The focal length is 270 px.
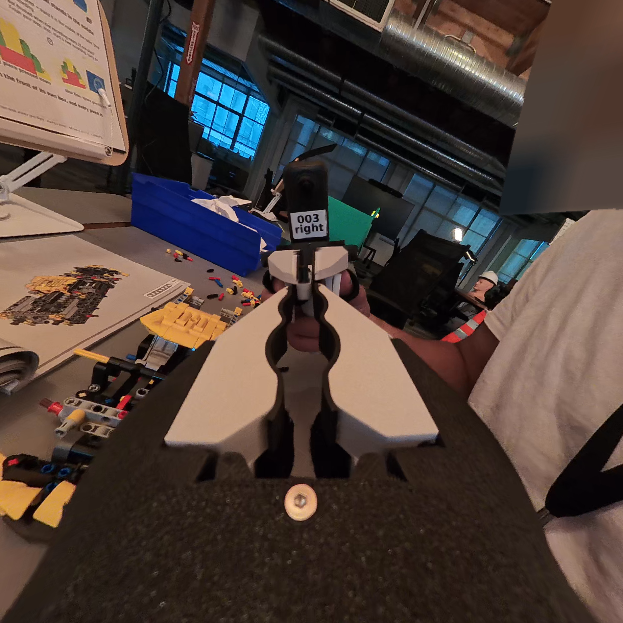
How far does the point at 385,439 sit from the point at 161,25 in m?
6.805

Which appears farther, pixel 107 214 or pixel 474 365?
pixel 107 214

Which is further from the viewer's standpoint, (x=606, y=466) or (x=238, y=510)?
(x=606, y=466)

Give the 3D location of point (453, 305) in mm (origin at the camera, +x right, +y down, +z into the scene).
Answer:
(1859, -67, 3612)

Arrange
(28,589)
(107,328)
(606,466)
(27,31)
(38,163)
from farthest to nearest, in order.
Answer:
(38,163) → (27,31) → (107,328) → (606,466) → (28,589)

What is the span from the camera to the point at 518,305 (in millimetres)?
353

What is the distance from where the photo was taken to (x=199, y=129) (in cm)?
320.0

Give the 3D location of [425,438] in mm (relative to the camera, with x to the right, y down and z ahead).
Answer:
(27, 30, 65)

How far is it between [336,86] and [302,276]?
20.028 feet

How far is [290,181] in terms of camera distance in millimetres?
275

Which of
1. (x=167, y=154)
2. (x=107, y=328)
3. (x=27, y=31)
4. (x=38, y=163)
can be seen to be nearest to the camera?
(x=107, y=328)

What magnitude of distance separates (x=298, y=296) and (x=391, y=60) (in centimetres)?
410.3

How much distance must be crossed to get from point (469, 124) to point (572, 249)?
5.710m

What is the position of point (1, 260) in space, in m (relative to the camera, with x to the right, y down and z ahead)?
(-0.345, -0.056, 0.297)

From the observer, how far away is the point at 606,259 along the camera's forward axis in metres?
0.261

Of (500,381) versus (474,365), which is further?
(474,365)

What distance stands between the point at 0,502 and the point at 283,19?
631.7 centimetres

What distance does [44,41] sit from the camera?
32.6cm

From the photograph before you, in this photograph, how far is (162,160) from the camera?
129.8 centimetres

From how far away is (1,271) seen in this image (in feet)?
0.924

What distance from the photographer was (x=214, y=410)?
70 millimetres

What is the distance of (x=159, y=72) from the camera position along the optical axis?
482.3cm

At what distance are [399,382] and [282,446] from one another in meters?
0.199
